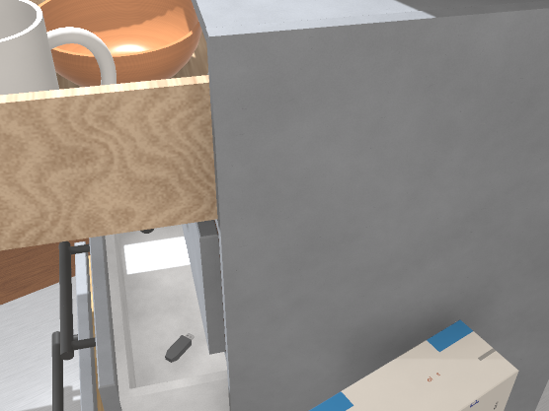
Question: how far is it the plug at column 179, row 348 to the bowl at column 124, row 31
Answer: 11.5 inches.

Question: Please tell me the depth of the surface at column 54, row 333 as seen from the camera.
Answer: 30.4 inches.

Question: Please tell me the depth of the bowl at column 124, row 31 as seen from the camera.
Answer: 23.2 inches.

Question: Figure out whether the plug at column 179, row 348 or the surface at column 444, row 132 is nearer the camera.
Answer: The surface at column 444, row 132.

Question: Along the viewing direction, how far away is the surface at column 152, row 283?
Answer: 29.1 inches.

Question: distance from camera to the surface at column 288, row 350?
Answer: 19.8 inches.

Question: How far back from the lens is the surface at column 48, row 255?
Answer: 82.6 inches.

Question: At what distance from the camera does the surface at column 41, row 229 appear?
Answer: 16.0 inches.

